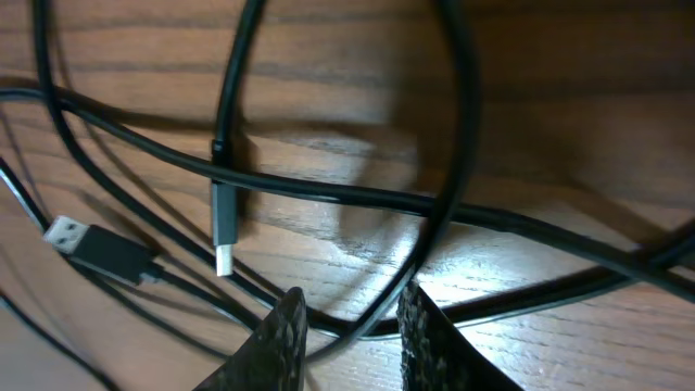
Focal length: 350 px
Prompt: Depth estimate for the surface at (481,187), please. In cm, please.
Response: 8.9

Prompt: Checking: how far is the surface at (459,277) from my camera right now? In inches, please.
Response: 4.0

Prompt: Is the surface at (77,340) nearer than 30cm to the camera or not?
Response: yes

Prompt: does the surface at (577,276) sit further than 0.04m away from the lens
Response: yes

